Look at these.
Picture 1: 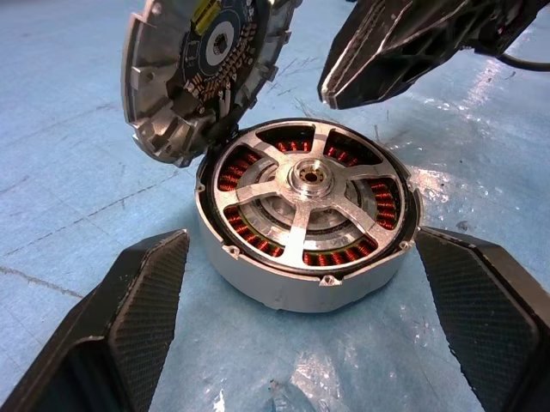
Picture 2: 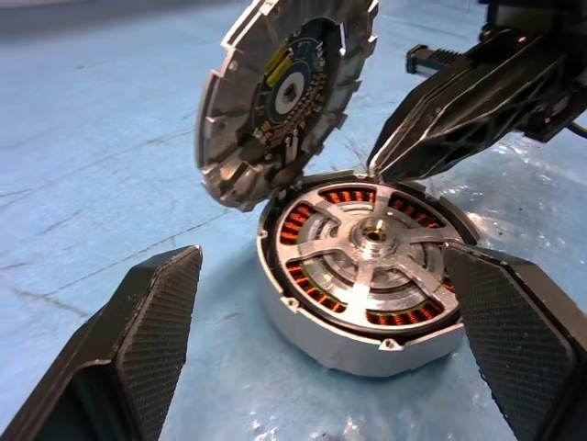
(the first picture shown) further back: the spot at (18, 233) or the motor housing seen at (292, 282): the spot at (18, 233)
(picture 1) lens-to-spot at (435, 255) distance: 9.1 cm
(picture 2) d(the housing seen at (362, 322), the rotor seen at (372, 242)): 3.7 cm
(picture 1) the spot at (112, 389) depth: 6.3 cm
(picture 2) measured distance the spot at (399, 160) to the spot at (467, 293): 4.8 cm
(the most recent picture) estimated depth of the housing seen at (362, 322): 11.9 cm
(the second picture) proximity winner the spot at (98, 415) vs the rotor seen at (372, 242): the spot at (98, 415)
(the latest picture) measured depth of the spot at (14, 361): 12.8 cm
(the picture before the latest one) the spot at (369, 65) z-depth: 9.2 cm
